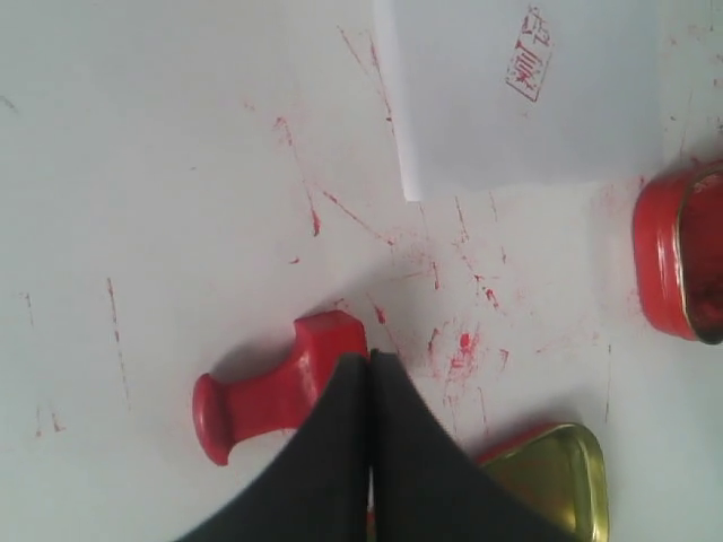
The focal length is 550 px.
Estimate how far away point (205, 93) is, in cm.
16.8
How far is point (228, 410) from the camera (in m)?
0.165
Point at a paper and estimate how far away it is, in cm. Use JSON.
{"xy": [532, 102], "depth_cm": 23.0}
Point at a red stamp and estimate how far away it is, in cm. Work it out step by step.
Location: (266, 390)
Edges: (197, 432), (365, 334)
Apparent size = √((365 − 197)² + (432 − 334)²) = 194 px
Physical size ≈ 5.7 cm
Depth = focal length × physical size / apparent size = 550 × 5.7 / 194 = 16.2 cm
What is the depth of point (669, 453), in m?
0.287
